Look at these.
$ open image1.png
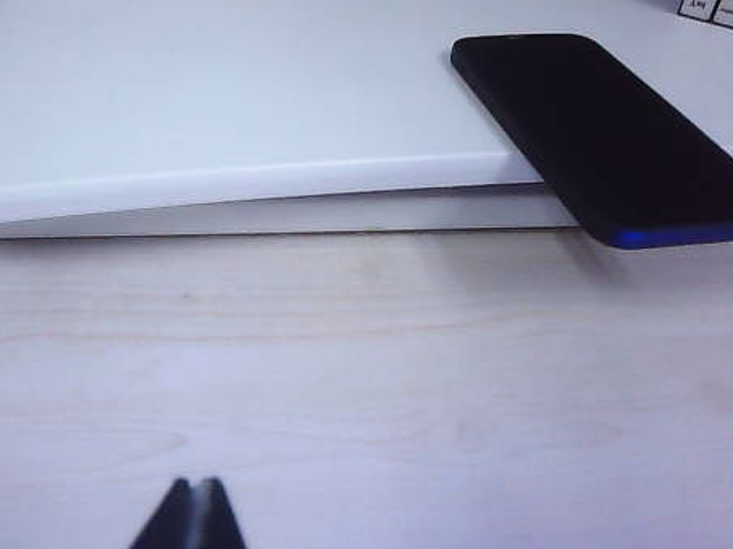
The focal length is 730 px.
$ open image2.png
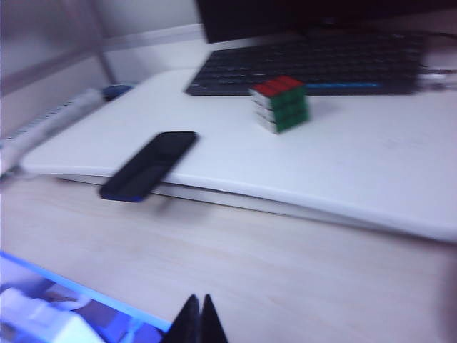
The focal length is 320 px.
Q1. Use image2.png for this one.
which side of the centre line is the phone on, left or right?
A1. Left.

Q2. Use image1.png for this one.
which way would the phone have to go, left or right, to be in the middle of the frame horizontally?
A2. Left.

